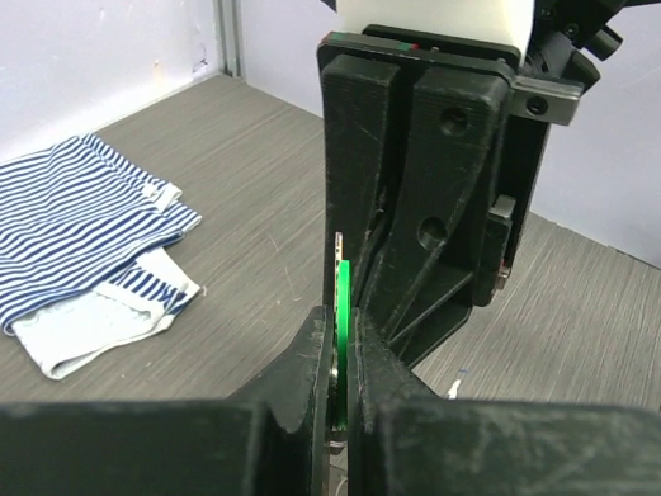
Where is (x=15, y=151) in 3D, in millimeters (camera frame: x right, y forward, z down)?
(-383, 614, -117)

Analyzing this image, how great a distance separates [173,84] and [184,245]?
348 mm

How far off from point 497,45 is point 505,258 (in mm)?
82

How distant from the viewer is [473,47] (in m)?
0.14

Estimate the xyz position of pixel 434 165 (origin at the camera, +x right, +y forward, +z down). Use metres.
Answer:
(0.029, 0.139, -0.023)

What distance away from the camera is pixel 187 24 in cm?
74.1

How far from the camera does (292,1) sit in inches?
27.65

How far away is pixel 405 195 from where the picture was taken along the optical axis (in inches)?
5.76

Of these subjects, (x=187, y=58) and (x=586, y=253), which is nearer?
(x=586, y=253)

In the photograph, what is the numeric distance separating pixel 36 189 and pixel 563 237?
0.60 metres

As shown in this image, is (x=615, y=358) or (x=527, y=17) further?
(x=615, y=358)

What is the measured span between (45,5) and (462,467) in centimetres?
69.9

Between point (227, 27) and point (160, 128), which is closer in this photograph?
point (160, 128)

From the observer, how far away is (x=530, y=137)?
158 mm

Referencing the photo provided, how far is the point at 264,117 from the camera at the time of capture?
2.325 ft

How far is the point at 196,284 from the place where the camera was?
469 mm

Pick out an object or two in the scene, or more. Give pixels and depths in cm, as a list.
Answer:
- green key (343, 297): 12.2 cm

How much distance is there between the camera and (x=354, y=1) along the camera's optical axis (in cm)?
15.2
